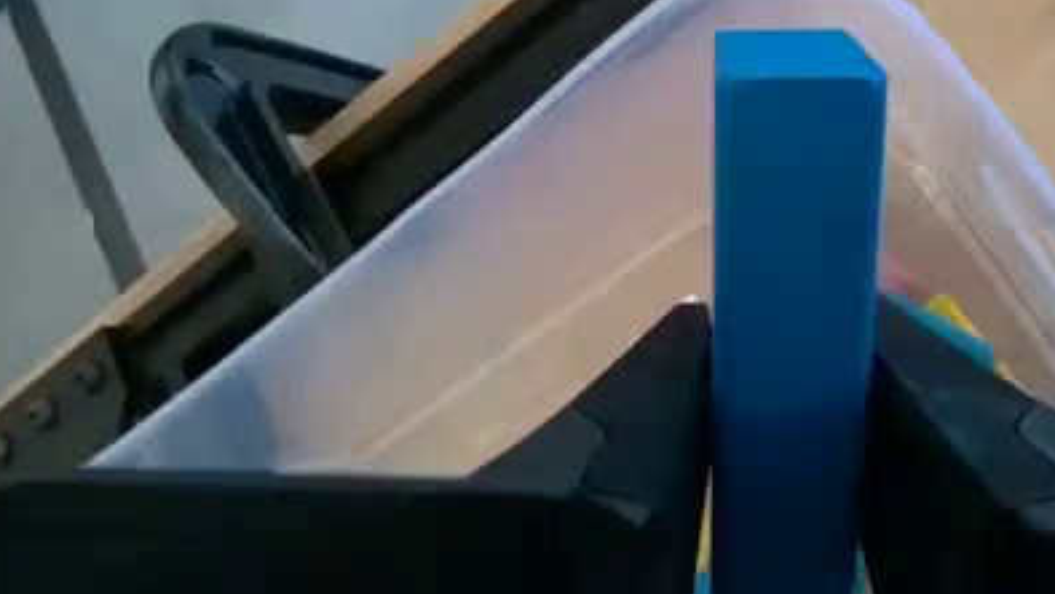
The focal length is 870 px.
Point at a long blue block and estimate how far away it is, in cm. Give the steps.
Position in the image: (799, 268)
Opposite edges: (714, 341), (875, 348)
Apparent span = √((875 − 714)² + (348 − 341)²) = 161 px
True span ≈ 1.4 cm
Depth = focal length × true span ÷ apparent span = 870 × 1.4 ÷ 161 = 7.6 cm
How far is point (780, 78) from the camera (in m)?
0.073
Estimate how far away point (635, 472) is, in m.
0.061
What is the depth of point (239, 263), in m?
0.225
